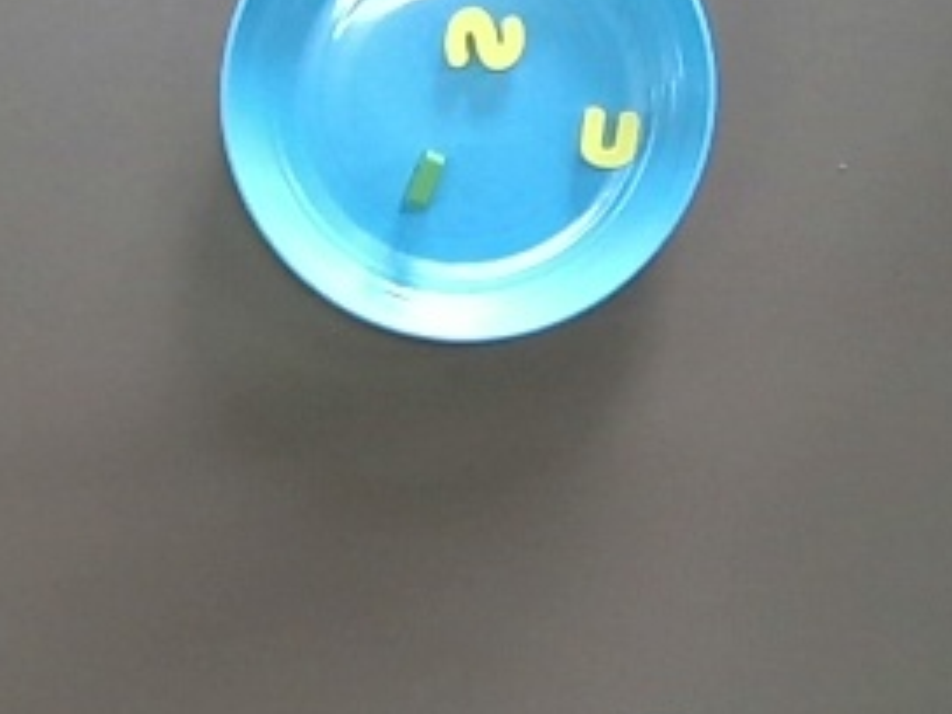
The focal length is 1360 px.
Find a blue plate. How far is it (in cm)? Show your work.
Location: (421, 155)
Endpoints: (222, 94), (715, 94)
Apparent size = 715 − 222 = 493 px
Real size ≈ 19.7 cm
Distance = focal length × real size / apparent size = 1360 × 19.7 / 493 = 54.3 cm
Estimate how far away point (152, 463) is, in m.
0.58
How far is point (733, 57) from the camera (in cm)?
56.4
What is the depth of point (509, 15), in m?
0.55
